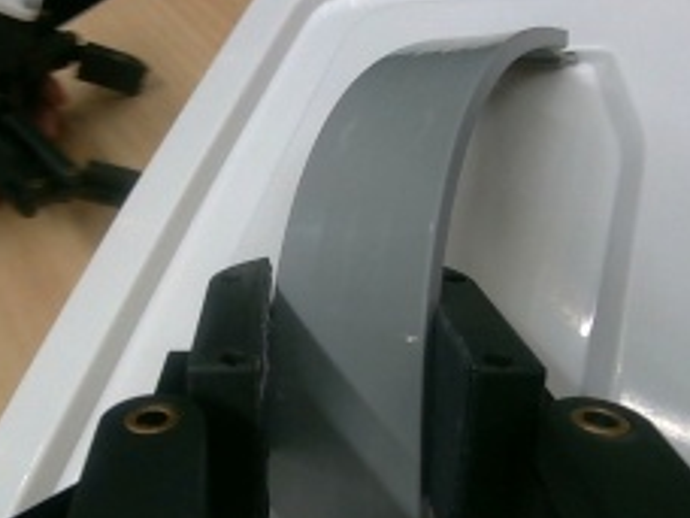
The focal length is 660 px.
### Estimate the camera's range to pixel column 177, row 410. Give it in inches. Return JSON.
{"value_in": 2.8}

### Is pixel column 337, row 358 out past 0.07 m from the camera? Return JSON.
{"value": true}

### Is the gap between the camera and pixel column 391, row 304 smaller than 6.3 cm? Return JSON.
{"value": false}

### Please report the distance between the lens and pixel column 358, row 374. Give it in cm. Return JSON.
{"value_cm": 9.2}

